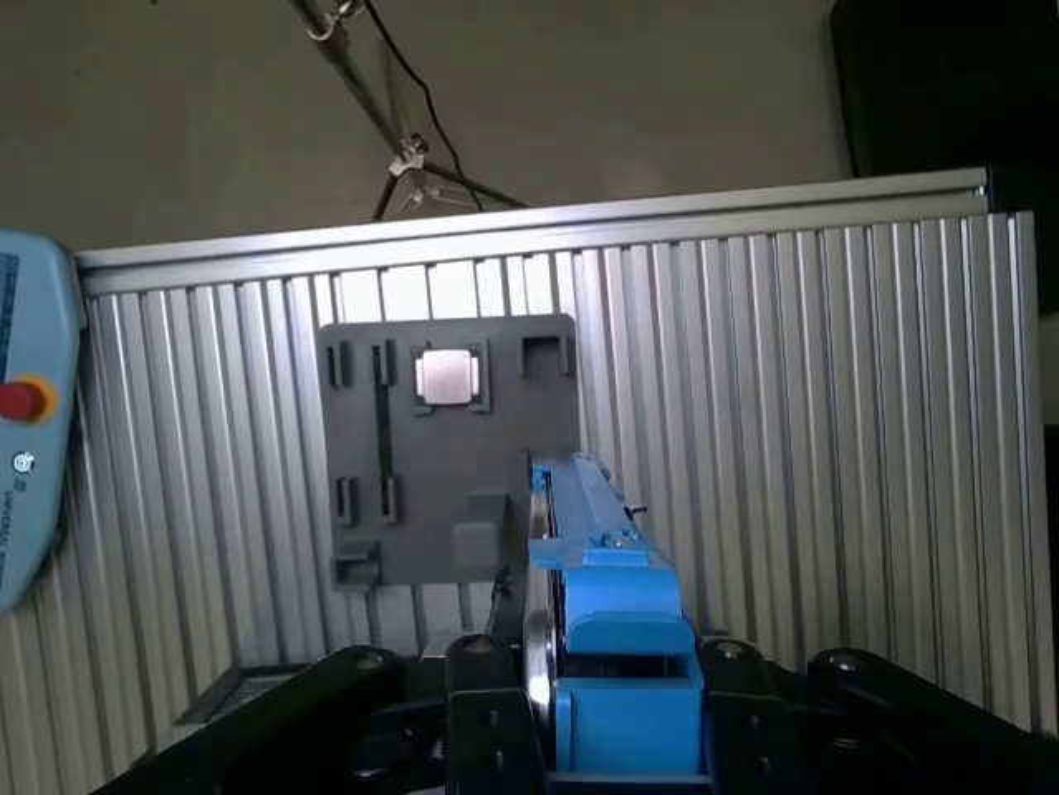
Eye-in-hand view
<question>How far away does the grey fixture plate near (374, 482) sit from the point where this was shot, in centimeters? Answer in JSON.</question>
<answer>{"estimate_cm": 52.6}</answer>
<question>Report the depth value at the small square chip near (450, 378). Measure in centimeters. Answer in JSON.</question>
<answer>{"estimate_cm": 51.2}</answer>
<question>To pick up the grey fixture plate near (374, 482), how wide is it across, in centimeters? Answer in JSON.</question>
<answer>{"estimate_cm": 20.4}</answer>
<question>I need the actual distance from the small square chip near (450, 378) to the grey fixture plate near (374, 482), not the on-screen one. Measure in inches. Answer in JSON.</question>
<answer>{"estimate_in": 4.2}</answer>
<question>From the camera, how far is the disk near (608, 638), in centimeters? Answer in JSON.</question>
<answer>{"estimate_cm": 10.0}</answer>
